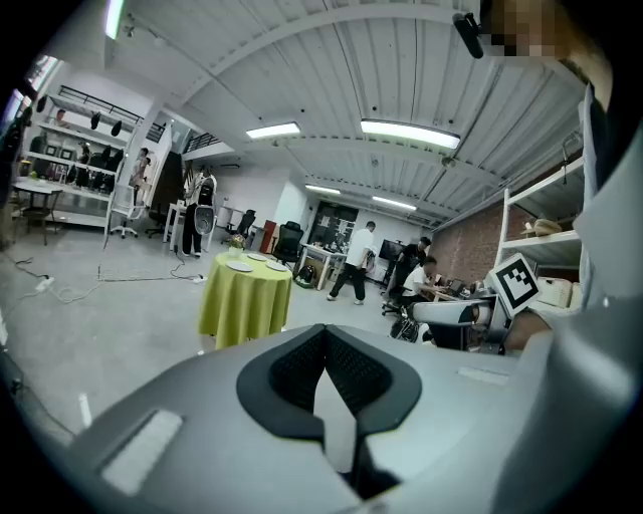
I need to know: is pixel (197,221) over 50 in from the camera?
yes
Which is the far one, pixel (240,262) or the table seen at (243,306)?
pixel (240,262)
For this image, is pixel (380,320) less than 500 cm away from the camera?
yes
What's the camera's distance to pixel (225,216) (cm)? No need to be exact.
452 cm
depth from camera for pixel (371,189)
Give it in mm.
4191 mm
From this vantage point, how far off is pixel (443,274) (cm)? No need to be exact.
319 cm
